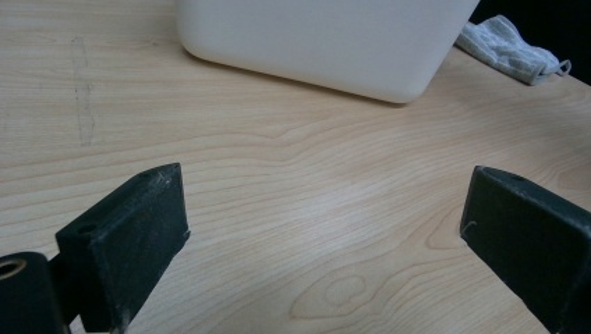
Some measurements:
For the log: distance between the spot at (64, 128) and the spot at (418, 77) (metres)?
Estimated: 0.277 metres.
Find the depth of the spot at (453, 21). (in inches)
Its depth is about 9.3 inches.
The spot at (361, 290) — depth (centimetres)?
The spot at (361, 290) sits about 15.4 centimetres away.
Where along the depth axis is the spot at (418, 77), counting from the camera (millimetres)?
It's about 272 millimetres away.
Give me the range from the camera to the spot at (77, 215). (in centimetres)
15.0 centimetres from the camera.
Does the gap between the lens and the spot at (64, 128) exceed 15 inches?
no
